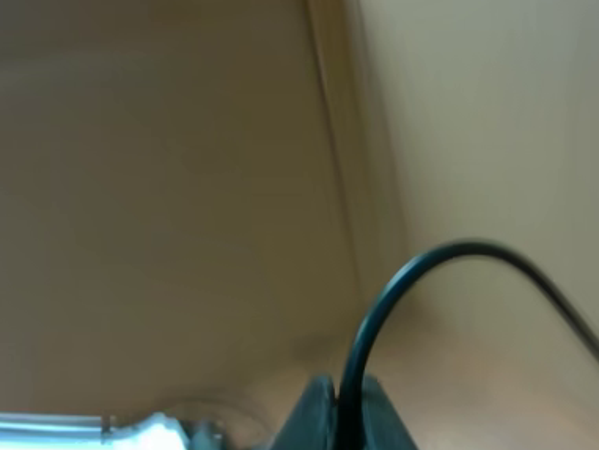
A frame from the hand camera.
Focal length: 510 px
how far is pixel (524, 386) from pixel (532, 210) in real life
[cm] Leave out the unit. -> 29.6
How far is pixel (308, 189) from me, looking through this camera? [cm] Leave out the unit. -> 89.5
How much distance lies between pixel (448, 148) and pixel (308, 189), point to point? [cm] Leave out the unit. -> 26.2
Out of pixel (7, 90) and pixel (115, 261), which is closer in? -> pixel (7, 90)
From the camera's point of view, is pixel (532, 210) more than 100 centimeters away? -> No.
